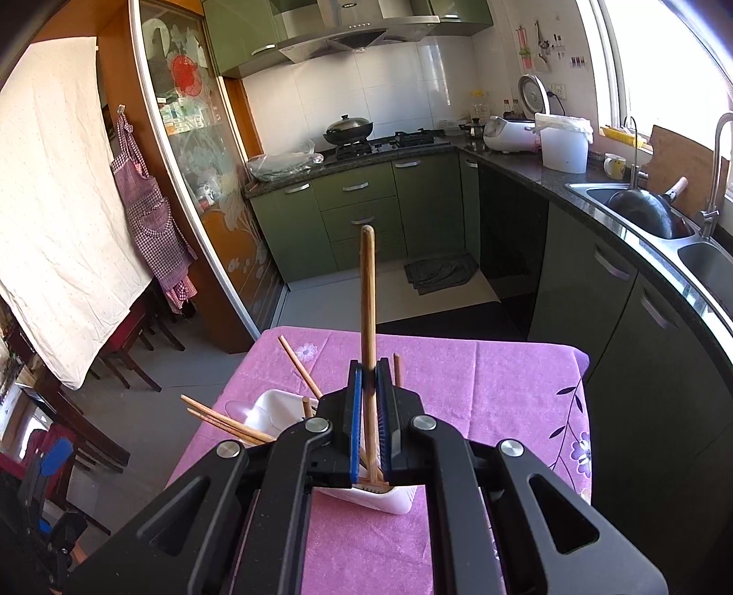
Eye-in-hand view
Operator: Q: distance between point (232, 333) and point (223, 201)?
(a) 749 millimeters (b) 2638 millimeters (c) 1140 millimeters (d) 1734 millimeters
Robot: a
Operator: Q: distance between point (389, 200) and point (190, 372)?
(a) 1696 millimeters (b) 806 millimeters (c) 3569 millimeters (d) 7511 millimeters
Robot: a
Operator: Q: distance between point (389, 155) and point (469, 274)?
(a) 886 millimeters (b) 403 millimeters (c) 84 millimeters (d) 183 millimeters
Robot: a
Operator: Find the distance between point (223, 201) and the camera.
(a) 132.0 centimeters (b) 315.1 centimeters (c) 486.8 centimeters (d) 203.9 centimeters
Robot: a
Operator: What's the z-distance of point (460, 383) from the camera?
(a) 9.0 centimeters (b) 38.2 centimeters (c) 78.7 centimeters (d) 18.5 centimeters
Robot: b
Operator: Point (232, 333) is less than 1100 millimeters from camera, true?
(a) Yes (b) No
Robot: b
